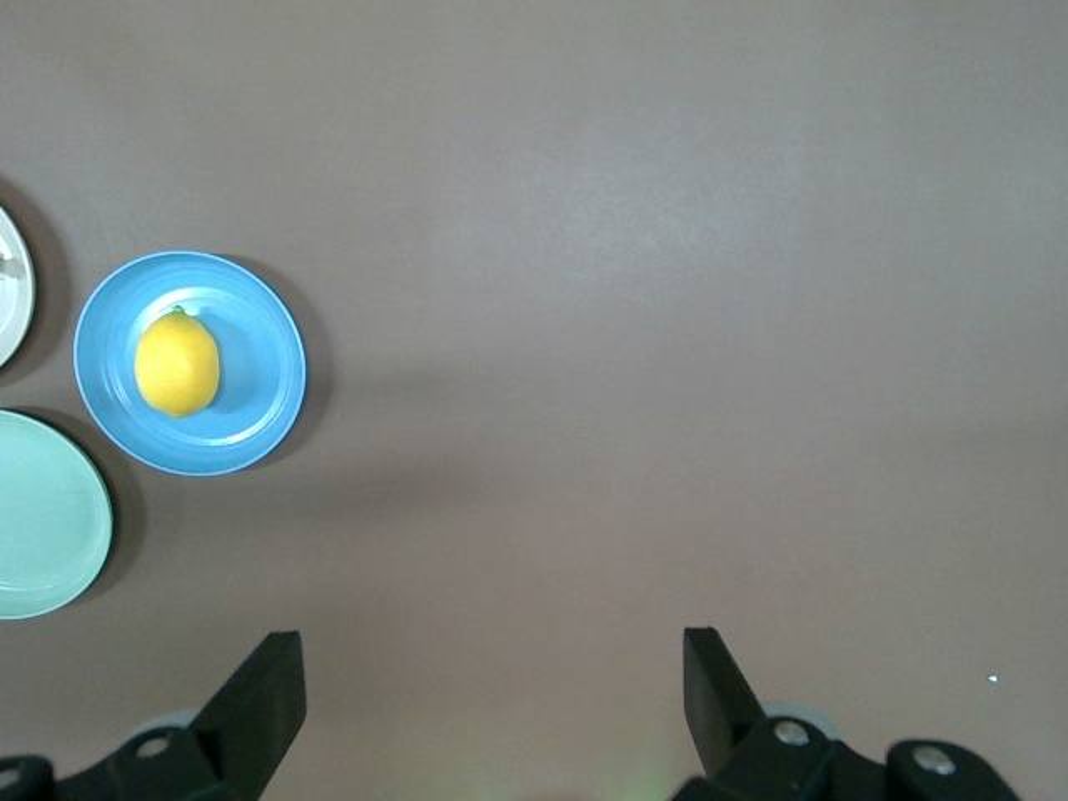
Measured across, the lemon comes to 7 cm.
